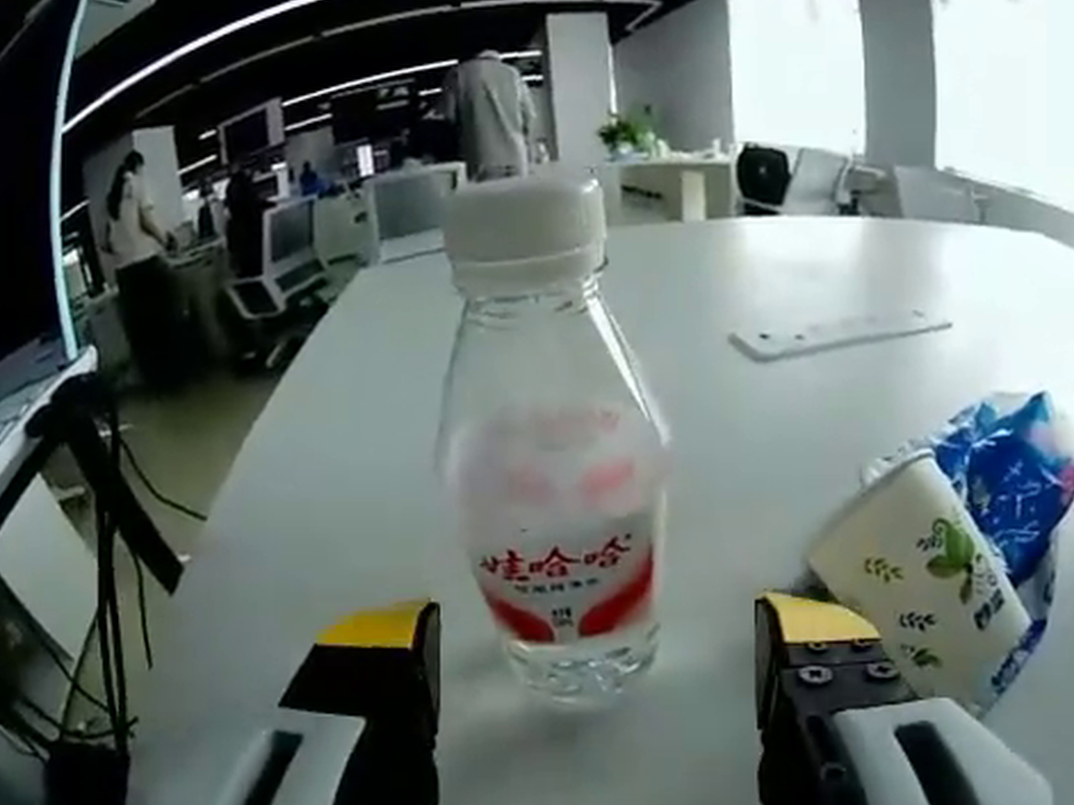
Q1. Would a person facing the camera see the bottle at (555, 450) to the right of the flat strip?
A1. Yes.

Q2. If I put my fingers on the right side of the bottle at (555, 450), from the camera's view, are they between the bottle at (555, 450) and the flat strip?
A2. Yes.

Q3. For someone standing behind the camera and looking the same way, is the paper cup to their left or right?
A3. Right.

Q4. If this photo were turned upside down, which would then appear lower in it: the paper cup or the flat strip?
A4. The flat strip.

